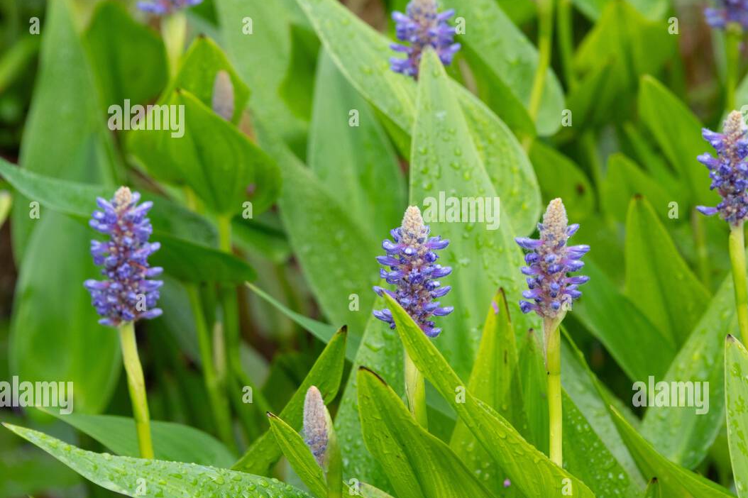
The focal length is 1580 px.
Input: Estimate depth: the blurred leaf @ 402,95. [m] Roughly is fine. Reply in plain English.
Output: 1.02 m or so.
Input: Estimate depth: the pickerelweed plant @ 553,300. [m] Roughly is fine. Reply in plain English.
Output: 0.79 m or so.
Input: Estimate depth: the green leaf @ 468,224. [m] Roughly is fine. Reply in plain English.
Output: 0.91 m or so.
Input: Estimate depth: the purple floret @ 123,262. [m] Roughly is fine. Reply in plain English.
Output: 0.86 m or so.
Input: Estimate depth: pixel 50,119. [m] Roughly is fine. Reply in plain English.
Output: 1.24 m or so.
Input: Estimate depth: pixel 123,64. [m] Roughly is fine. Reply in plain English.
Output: 1.34 m or so.
